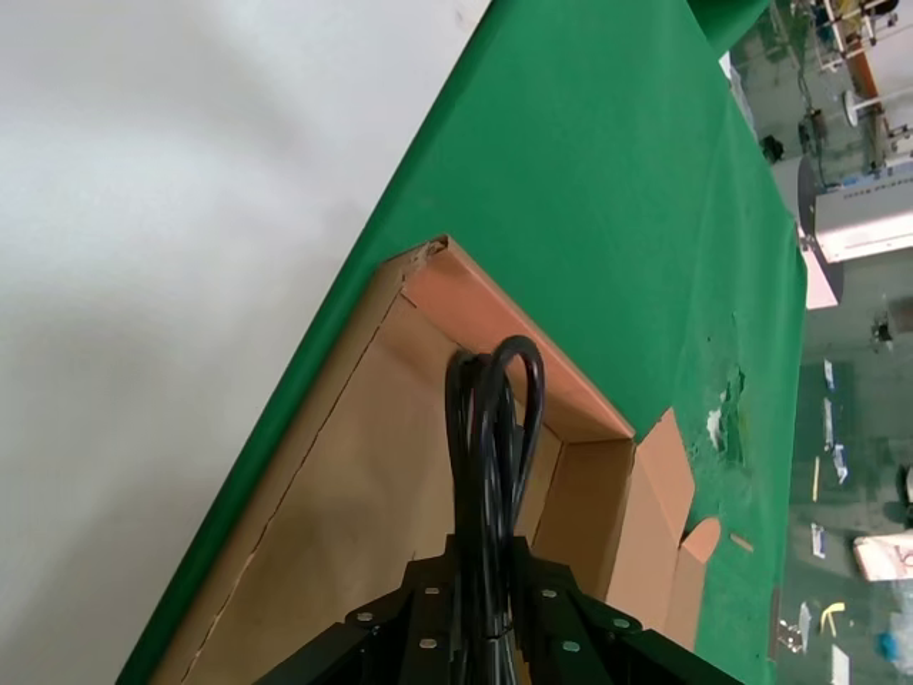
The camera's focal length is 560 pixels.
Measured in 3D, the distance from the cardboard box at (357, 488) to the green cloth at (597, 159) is 33.0 cm.
